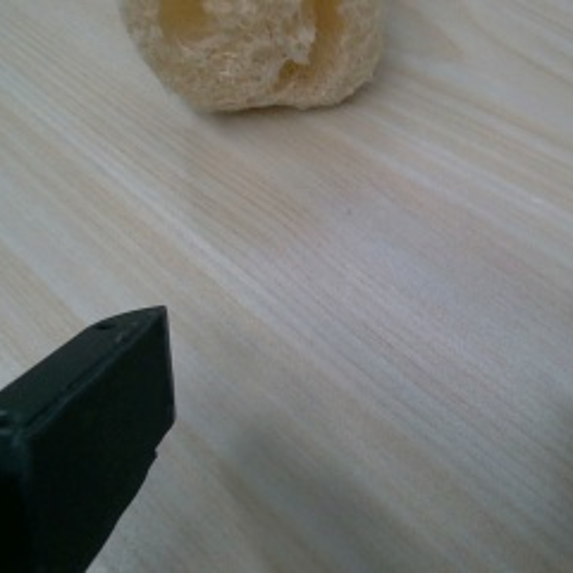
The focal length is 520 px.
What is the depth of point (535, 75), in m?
0.16
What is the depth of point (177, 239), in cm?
13.2
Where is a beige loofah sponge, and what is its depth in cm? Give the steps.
Location: (244, 53)
Edge pixels: (142, 54), (378, 54)
Size in the image = 378 - 142 = 236 px
True size ≈ 5.9 cm
Depth = focal length · true size / size in the image = 520 · 5.9 / 236 = 13.0 cm
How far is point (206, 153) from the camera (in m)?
0.14
